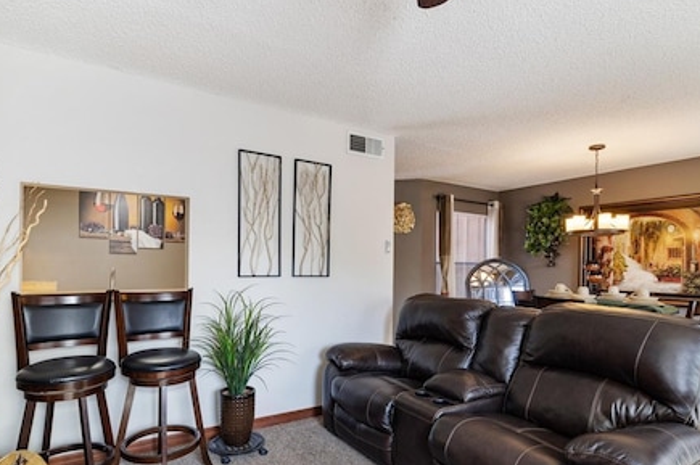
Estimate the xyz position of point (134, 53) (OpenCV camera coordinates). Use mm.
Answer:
(-1287, -1046, 2493)

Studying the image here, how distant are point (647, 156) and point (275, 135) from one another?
13.7ft

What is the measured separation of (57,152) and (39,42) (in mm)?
595

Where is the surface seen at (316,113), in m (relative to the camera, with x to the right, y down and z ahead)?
(-0.29, -0.96, 3.45)

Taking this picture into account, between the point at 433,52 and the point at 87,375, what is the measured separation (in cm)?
253

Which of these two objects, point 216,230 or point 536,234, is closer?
point 216,230

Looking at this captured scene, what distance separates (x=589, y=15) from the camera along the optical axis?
2170 mm

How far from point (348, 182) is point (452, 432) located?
236 centimetres

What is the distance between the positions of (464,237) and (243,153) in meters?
4.19

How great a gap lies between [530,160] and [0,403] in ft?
17.3

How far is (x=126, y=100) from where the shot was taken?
2.73 m

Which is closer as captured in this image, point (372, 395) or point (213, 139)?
point (372, 395)

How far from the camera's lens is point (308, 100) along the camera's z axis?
319 cm

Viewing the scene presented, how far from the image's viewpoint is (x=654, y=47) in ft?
8.08

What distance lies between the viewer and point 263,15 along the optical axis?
2144 mm

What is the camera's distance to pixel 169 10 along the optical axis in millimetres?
2096

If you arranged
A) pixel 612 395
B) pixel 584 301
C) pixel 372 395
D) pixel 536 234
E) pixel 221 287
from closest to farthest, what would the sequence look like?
pixel 612 395 < pixel 372 395 < pixel 221 287 < pixel 584 301 < pixel 536 234

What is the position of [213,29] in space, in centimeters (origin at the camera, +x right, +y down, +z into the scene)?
(-74, -107, 227)

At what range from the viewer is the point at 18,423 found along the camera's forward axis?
2205mm

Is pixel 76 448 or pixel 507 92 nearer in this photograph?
pixel 76 448

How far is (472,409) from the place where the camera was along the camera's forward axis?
2121mm

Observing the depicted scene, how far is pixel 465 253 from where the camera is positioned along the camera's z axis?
636 centimetres

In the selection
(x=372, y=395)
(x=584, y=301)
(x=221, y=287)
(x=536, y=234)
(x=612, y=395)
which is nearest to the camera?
(x=612, y=395)
